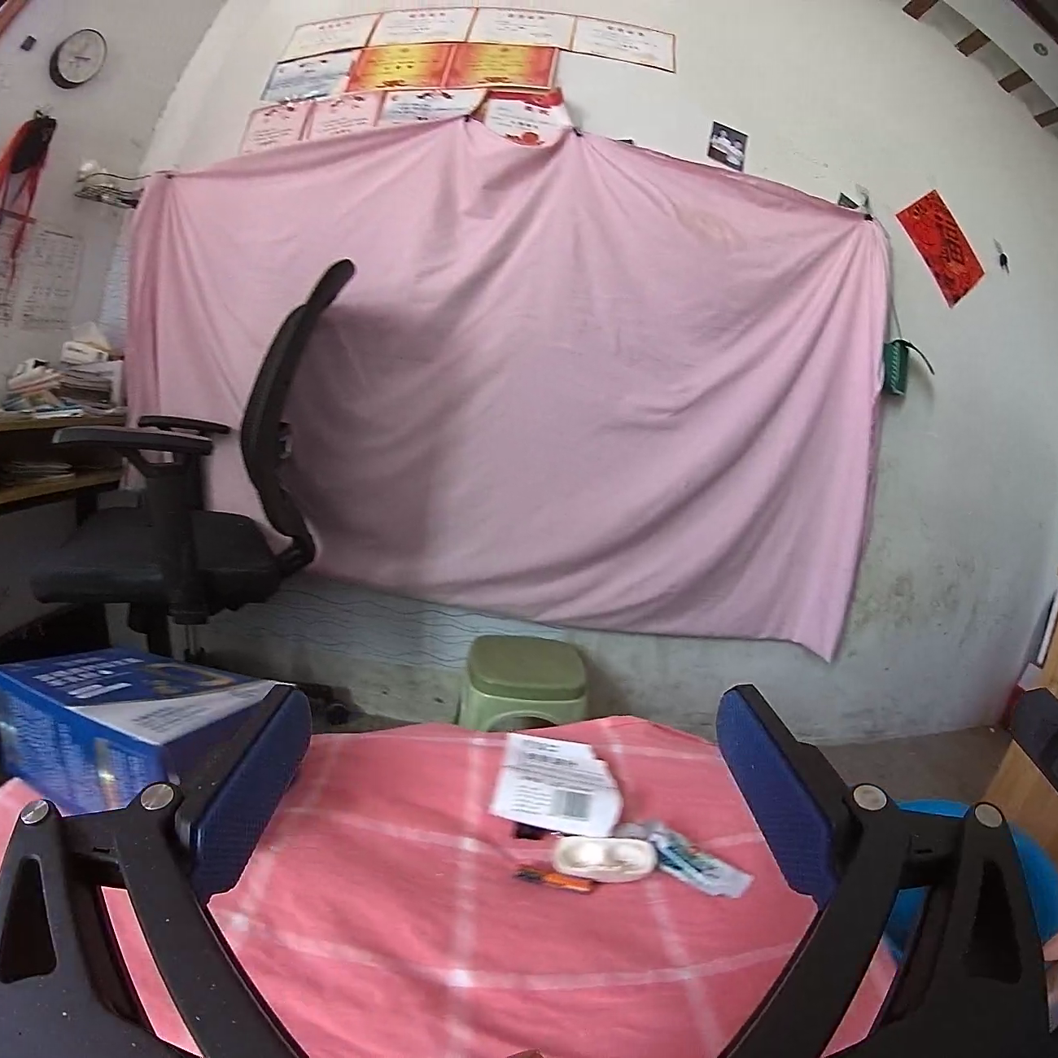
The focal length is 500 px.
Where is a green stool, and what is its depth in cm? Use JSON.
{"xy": [521, 681], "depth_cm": 86.7}
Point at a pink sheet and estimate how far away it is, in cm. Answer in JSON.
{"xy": [588, 383], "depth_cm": 95.1}
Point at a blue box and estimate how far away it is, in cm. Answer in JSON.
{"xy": [100, 725], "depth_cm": 16.6}
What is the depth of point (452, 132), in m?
0.819
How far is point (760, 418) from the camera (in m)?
0.927
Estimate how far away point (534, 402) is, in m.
0.961
